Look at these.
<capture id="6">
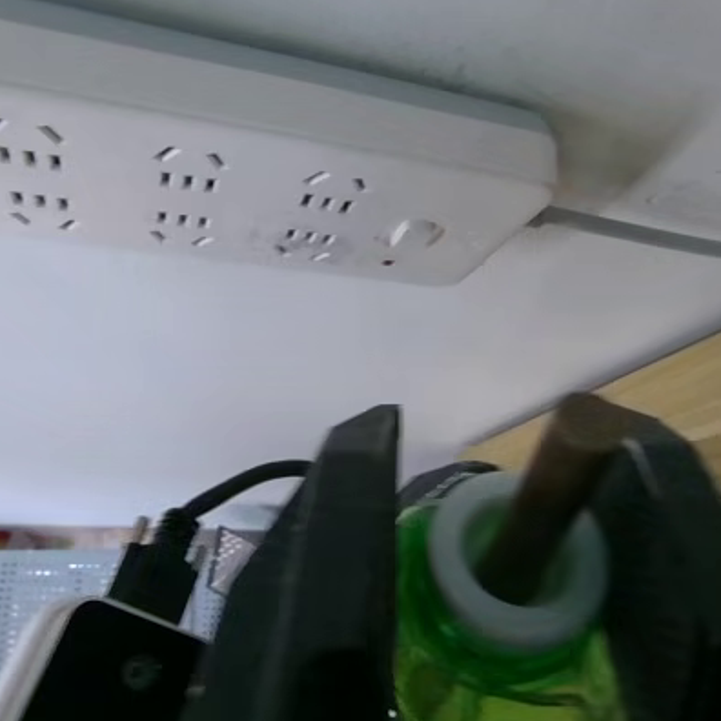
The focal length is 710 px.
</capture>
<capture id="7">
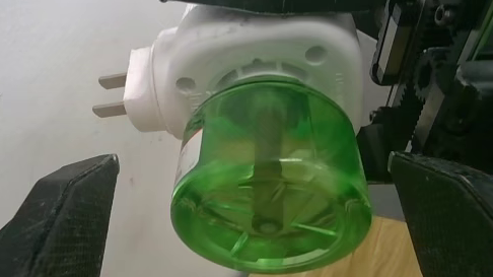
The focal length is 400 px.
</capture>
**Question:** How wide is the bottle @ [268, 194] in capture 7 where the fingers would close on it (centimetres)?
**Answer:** Approximately 4 cm

